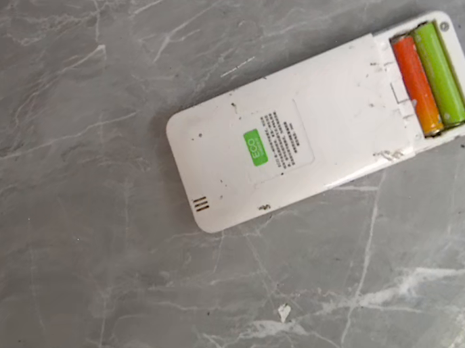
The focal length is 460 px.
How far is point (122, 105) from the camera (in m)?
0.23
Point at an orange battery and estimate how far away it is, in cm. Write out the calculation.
Position in the image: (404, 46)
Opposite edges: (400, 37), (434, 134)
Size in the image = √((434 − 400)² + (134 − 37)²) = 103 px
Real size ≈ 4.3 cm
Distance from the camera = focal length × real size ÷ size in the image = 460 × 4.3 ÷ 103 = 19.2 cm
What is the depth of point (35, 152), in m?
0.24
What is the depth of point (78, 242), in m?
0.23
